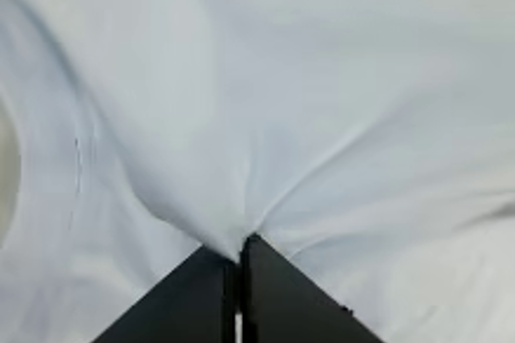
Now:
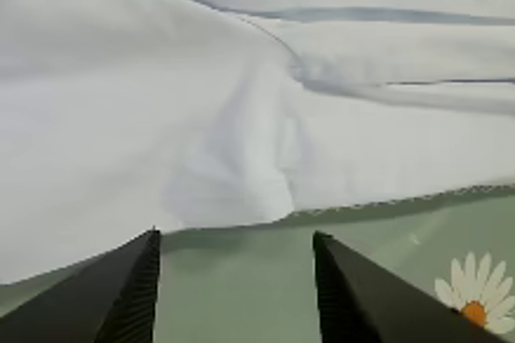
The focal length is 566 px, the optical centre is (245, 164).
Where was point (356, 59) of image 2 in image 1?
out of view
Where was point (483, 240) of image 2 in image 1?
out of view
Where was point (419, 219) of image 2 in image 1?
out of view
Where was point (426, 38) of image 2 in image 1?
out of view
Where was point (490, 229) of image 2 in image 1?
out of view
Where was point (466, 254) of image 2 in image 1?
out of view
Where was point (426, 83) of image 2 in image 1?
out of view
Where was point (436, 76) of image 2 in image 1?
out of view
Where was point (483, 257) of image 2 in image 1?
out of view
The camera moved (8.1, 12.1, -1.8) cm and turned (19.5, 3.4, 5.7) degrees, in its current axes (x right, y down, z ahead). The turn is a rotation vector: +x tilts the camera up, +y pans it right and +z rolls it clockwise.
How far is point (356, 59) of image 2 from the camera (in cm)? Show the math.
Match in image 1: out of view, so can't triangulate
Estimated depth ≈ 38.1 cm
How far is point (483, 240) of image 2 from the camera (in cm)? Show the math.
Match in image 1: out of view, so can't triangulate
Estimated depth ≈ 45.9 cm
